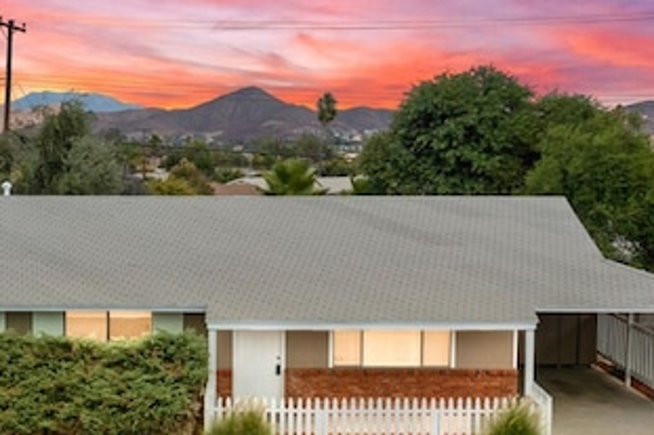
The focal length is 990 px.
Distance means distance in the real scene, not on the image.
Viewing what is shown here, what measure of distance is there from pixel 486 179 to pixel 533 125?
301cm

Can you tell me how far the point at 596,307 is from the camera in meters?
18.4

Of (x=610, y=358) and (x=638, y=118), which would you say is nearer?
(x=610, y=358)

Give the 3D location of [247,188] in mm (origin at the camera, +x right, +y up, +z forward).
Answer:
(-5994, 2176, 73889)

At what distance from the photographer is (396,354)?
18245 mm

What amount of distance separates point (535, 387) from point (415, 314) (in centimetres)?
248

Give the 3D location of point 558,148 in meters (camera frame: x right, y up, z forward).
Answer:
(6.98, 2.07, 30.47)

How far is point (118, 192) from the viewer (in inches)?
1527

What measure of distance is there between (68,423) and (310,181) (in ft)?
78.4

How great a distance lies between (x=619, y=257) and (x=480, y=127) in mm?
16132

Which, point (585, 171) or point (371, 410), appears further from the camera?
point (585, 171)

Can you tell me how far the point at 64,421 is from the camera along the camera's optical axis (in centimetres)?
1568

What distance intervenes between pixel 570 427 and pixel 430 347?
3058 millimetres

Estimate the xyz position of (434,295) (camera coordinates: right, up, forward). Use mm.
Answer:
(1994, -1459, 18490)

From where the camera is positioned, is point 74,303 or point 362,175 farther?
point 362,175

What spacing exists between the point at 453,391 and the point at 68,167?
24.0m

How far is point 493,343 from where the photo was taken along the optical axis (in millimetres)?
18316

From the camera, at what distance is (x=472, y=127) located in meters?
43.5

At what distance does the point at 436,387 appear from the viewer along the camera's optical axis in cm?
1813

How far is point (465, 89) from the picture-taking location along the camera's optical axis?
4453 cm

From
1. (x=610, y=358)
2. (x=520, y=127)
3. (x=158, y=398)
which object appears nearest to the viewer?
(x=158, y=398)

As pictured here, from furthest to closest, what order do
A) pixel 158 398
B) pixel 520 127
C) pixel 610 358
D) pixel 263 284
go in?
pixel 520 127
pixel 610 358
pixel 263 284
pixel 158 398

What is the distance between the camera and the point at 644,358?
21.8 m
